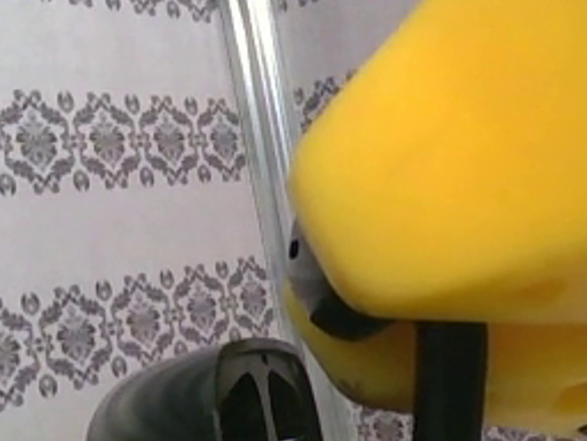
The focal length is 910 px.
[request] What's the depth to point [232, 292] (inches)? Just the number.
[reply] 29.9
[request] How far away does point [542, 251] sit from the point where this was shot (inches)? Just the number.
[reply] 2.4
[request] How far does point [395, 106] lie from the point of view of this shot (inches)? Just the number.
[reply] 2.7
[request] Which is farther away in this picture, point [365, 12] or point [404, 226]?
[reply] point [365, 12]
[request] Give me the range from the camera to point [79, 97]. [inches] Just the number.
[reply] 26.8
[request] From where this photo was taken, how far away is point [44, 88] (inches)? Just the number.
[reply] 26.0
